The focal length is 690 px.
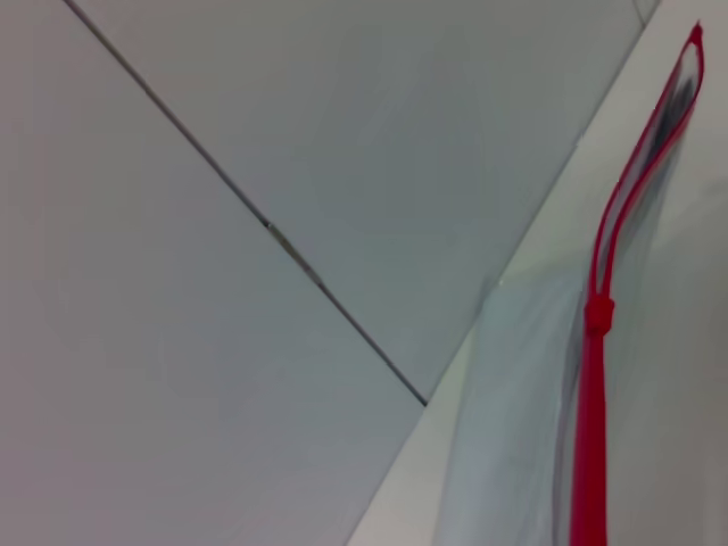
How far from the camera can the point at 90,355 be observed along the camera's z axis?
295 mm

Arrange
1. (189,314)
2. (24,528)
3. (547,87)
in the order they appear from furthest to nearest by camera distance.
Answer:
1. (547,87)
2. (189,314)
3. (24,528)

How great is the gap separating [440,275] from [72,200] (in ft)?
0.744

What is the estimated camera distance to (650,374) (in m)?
0.353

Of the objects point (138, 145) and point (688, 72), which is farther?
point (688, 72)

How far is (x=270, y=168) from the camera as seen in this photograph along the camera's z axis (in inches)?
13.79

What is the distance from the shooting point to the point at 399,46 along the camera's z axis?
1.313 feet

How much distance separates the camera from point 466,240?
44.9 centimetres

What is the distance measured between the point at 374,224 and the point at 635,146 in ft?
0.699

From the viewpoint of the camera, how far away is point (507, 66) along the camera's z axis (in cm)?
46.4

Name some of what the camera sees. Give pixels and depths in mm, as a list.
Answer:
- zipper [588, 456]: 340 mm
- slider [597, 313]: 398 mm

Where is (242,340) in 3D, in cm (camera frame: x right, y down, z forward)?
(-5.7, 3.2, 34.5)

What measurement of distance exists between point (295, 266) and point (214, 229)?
2.01 inches

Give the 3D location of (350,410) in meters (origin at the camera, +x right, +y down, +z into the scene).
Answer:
(-0.003, 0.076, 0.394)

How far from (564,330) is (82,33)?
0.293 m

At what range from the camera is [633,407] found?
1.133ft

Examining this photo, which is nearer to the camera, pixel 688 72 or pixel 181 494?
pixel 181 494

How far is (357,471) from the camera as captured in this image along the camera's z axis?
1.310 feet
